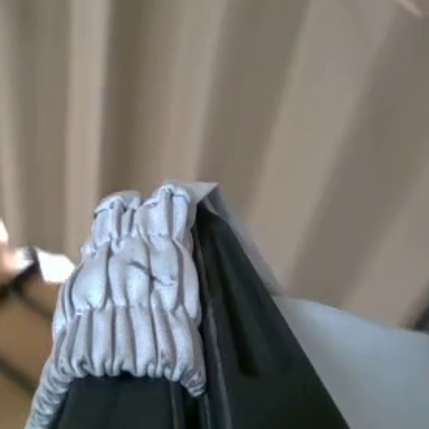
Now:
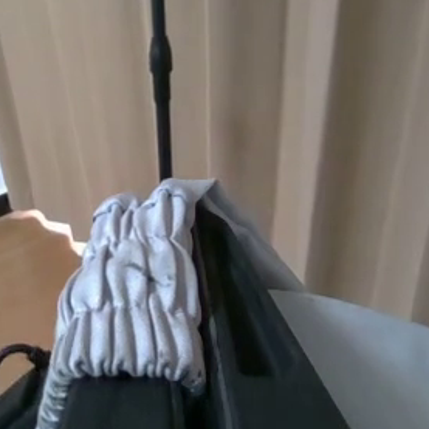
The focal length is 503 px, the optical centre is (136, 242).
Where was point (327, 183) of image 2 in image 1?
[114, 68]
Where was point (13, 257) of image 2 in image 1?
out of view
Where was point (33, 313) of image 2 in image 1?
out of view
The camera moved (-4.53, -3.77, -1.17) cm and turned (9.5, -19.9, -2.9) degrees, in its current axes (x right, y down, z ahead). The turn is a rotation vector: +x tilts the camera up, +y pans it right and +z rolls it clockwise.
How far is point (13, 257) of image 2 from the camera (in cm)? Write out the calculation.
In image 1: out of view, so can't triangulate
Estimated depth ≈ 177.8 cm
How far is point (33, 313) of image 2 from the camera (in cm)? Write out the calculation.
In image 1: out of view, so can't triangulate
Estimated depth ≈ 152.9 cm
